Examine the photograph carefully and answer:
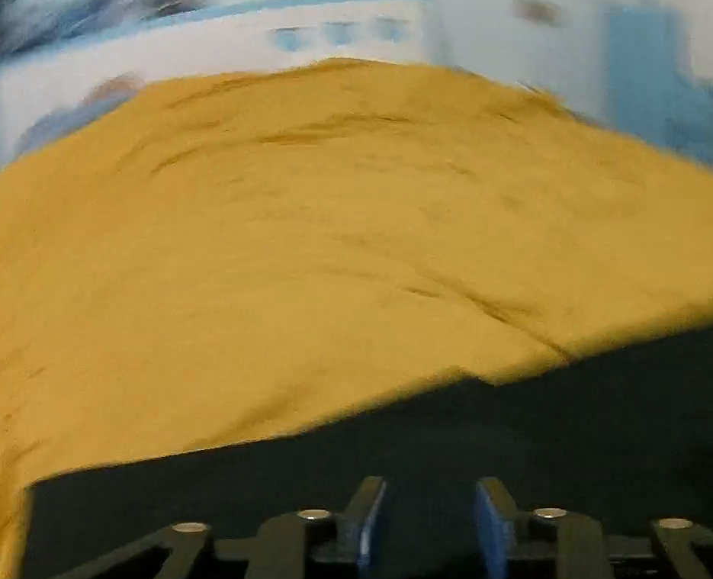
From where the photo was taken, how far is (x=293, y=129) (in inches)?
47.16

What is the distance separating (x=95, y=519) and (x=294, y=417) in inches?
5.01

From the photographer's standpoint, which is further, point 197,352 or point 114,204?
point 114,204

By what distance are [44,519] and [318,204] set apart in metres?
0.56

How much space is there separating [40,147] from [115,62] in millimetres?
549

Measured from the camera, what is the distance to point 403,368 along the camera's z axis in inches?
13.00

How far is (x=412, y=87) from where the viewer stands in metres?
1.34

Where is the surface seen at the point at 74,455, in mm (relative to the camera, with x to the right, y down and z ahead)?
(-164, 88, 288)

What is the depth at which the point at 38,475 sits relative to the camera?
0.27 meters

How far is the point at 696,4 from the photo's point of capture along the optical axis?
4.893ft

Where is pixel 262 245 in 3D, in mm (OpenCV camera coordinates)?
(-97, -47, 587)

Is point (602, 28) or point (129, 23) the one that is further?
point (602, 28)

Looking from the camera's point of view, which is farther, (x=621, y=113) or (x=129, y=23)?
(x=621, y=113)

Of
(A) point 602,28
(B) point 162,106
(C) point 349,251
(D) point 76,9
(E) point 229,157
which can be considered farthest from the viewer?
(A) point 602,28

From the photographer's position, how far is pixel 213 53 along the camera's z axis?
1658 mm

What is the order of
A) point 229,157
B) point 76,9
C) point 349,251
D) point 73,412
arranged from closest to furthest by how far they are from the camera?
point 73,412 → point 349,251 → point 229,157 → point 76,9

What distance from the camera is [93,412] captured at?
32.6cm

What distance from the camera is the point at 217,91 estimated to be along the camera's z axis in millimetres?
1349

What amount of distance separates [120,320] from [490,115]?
1072 mm

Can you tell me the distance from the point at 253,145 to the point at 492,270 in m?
0.83

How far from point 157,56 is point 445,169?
125.0 cm

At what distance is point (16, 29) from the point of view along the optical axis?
4.826 ft

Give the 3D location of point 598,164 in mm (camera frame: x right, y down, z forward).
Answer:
(357, -198, 797)
